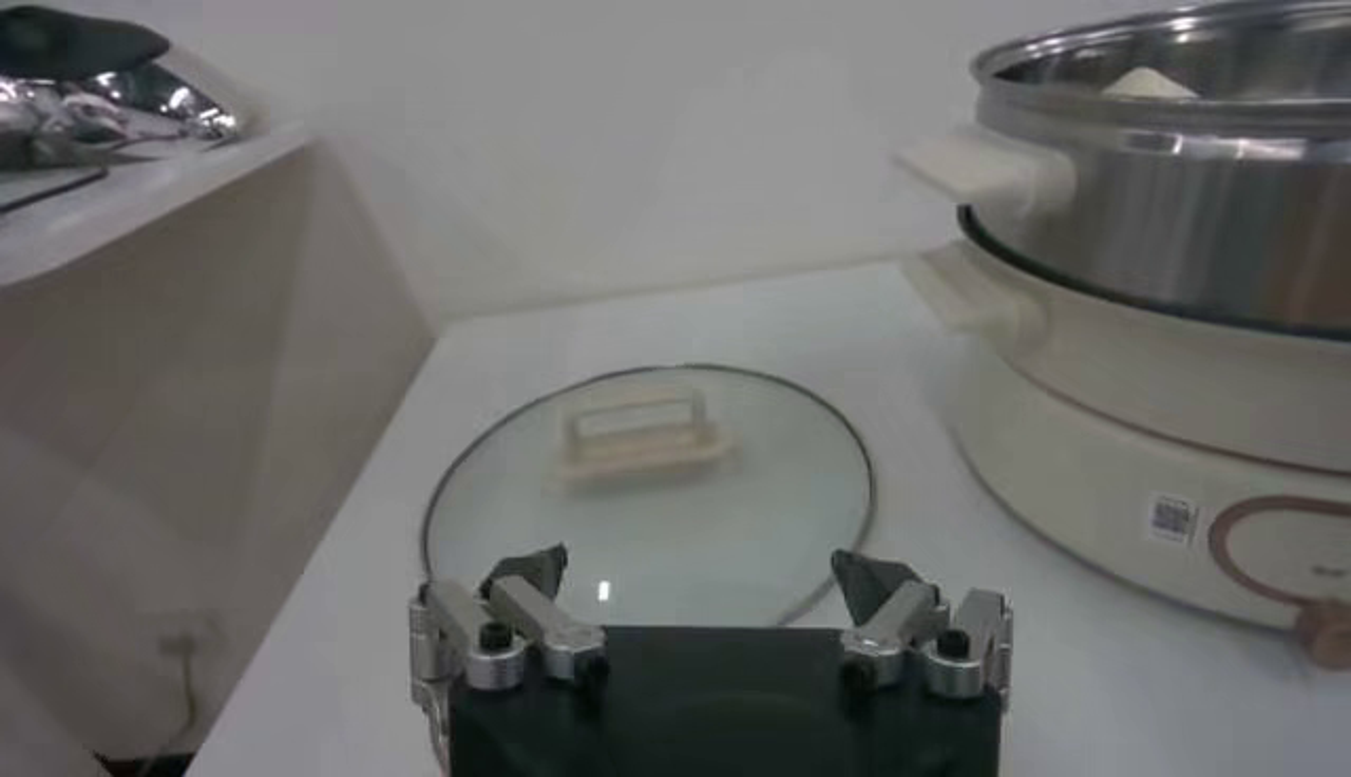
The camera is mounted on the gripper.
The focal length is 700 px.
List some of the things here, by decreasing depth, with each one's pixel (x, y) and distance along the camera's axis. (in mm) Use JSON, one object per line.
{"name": "glass pot lid", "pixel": [687, 495], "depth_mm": 429}
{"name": "white electric cooker", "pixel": [1151, 271], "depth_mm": 251}
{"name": "stainless steel steamer pot", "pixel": [1191, 161], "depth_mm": 227}

